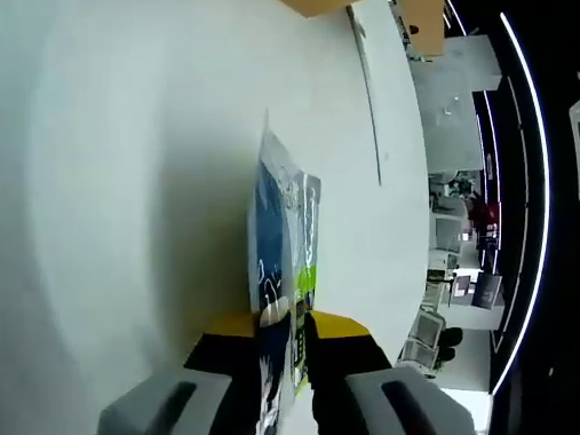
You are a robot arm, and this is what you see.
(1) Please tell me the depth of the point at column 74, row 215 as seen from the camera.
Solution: 5.9 centimeters
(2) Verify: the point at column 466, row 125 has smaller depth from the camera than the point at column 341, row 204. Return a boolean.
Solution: False
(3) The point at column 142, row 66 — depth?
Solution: 7.2 centimeters
